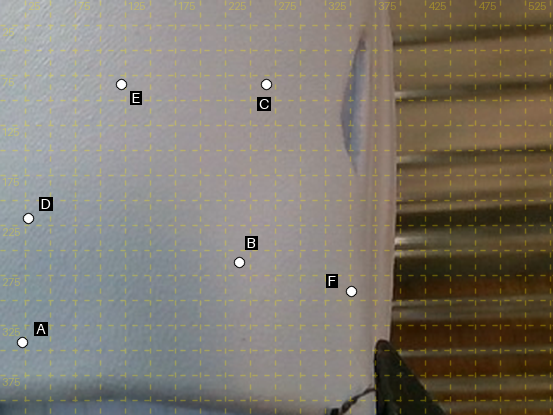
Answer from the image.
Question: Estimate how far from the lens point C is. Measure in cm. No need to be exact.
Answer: 9

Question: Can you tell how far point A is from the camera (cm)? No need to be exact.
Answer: 7

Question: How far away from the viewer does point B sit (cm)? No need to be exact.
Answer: 8

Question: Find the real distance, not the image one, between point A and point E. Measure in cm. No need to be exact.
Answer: 3

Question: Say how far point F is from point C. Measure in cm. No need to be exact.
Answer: 3

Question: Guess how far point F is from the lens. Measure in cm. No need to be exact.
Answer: 8

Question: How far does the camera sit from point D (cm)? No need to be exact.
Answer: 8

